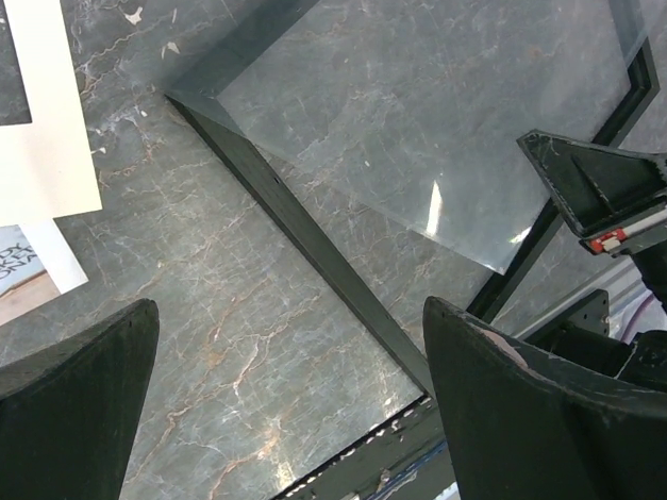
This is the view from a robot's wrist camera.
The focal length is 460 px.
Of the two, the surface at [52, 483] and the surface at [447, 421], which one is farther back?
the surface at [447, 421]
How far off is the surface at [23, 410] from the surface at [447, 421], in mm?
103 mm
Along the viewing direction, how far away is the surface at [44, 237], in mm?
236 mm
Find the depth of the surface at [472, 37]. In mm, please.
389 mm
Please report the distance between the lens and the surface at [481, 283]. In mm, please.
453 mm
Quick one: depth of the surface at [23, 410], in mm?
71 mm
